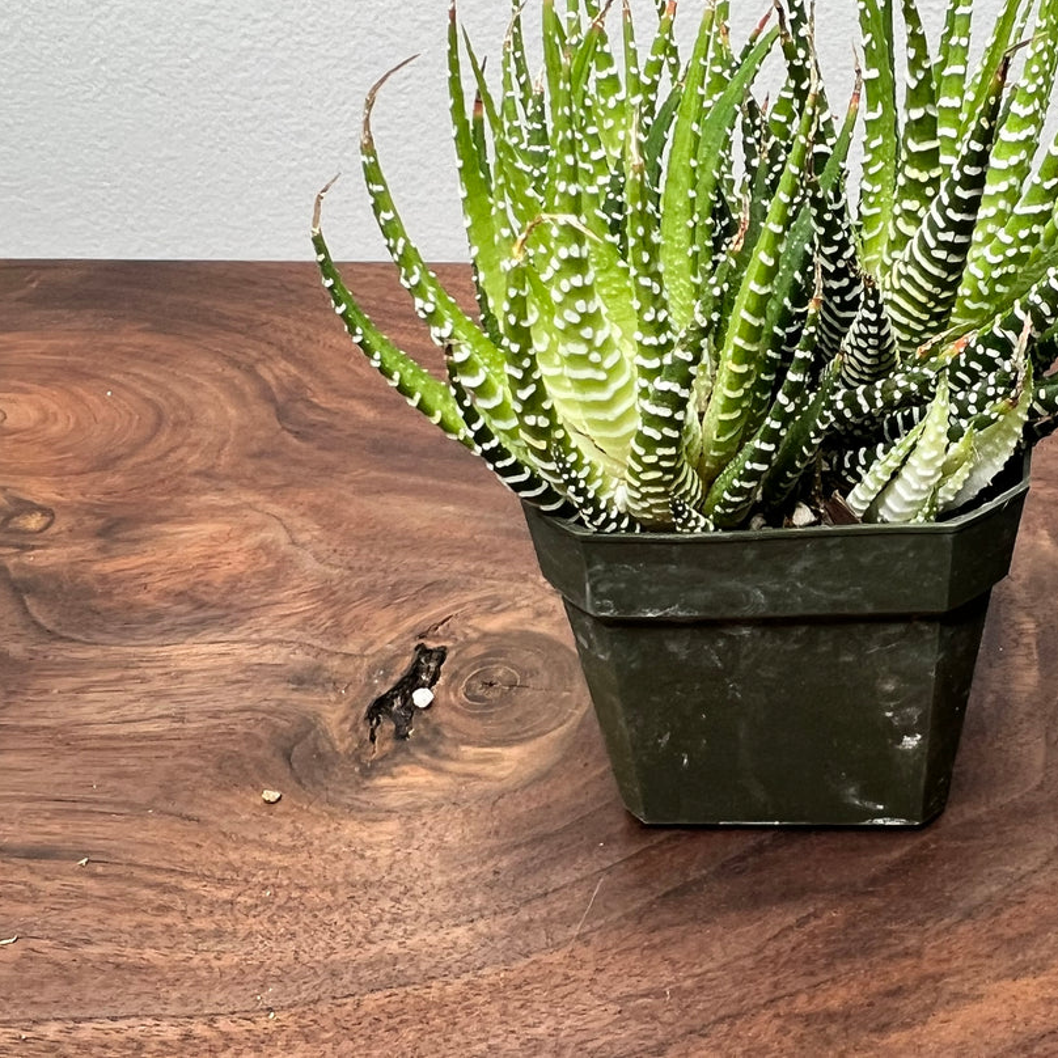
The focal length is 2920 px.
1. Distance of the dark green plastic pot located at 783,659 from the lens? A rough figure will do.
Roughly 21 in
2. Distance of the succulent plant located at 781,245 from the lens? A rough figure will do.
Roughly 20 in
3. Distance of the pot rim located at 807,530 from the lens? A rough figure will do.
Roughly 20 in
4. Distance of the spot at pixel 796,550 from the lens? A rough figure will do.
Roughly 21 in
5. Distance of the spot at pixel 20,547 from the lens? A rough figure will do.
Roughly 26 in
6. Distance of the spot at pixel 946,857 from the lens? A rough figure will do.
Roughly 22 in
